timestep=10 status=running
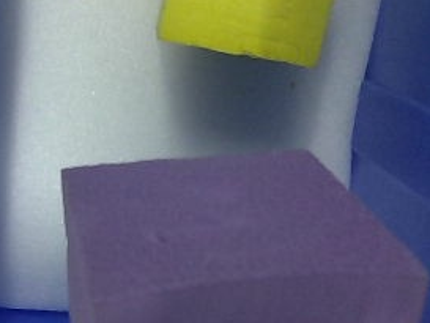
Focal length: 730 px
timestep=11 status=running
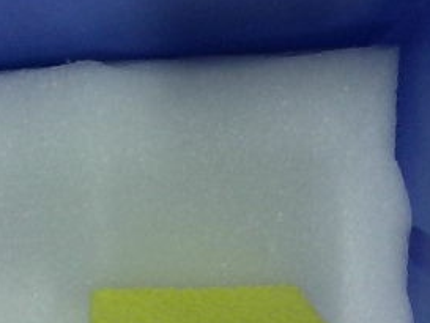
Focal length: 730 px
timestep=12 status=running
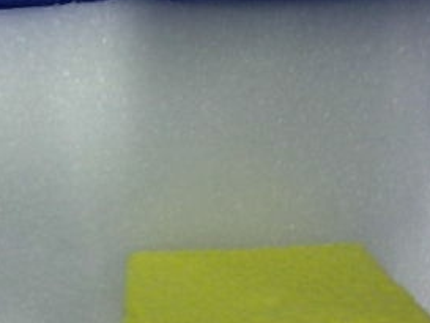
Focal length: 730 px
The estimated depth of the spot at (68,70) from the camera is 16.8 centimeters.
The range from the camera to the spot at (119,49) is 16.9 centimeters.
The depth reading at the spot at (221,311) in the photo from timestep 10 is 11.9 centimeters.
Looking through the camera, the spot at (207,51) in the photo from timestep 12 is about 17.3 centimeters away.
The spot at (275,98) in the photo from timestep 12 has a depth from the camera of 17.8 centimeters.
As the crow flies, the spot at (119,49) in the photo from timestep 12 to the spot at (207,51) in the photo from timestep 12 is 2.1 centimeters.
